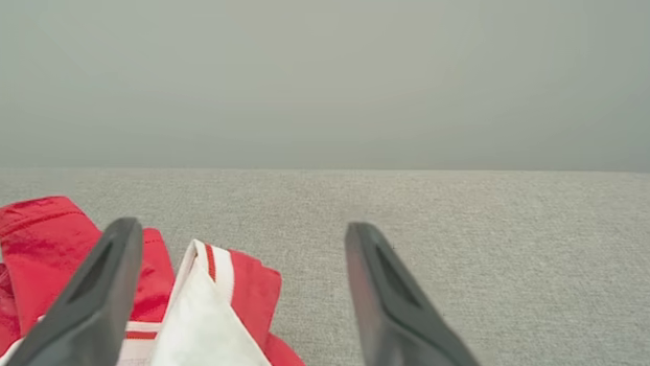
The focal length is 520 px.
Which sits further from the lens, the surface at (569, 281) or the surface at (632, 30)?
surface at (632, 30)
Determine whether the surface at (211, 259) is positioned farther from the camera than the surface at (367, 12). Yes or no?
No.
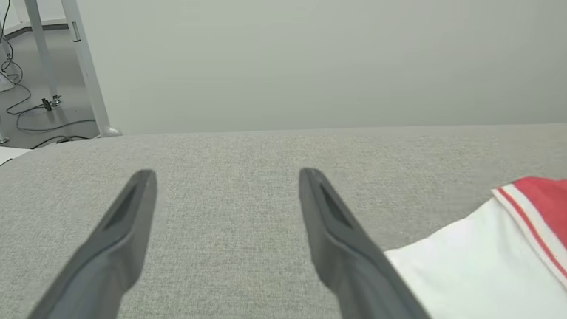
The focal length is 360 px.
Which sits further from the lens, the surface at (523, 275) or the surface at (192, 173)?
surface at (192, 173)
Determine whether the surface at (350, 159) is positioned farther from the camera than the surface at (534, 213). Yes or no?
Yes.
